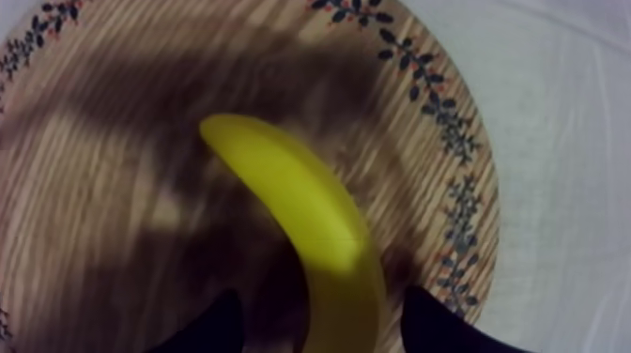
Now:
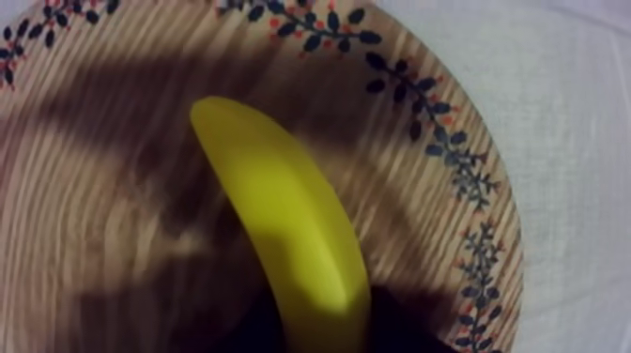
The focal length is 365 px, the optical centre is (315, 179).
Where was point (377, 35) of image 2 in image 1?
[390, 16]
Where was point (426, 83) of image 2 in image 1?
[426, 57]
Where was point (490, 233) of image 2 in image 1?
[472, 186]
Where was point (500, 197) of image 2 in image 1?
[482, 157]
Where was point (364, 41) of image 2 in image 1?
[379, 20]
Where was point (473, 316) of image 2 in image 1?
[454, 260]
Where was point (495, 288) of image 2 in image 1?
[474, 236]
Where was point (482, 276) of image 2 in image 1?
[463, 223]
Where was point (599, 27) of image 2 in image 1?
[585, 34]
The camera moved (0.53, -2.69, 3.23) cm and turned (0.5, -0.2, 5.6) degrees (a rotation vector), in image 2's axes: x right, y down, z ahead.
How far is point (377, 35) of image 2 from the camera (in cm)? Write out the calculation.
In image 1: (390, 16)
Lens distortion: too large to triangulate
Depth by eye ≈ 14.1 cm
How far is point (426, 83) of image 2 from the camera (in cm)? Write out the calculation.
In image 1: (426, 57)
Lens distortion: too large to triangulate
Depth by eye ≈ 14.3 cm
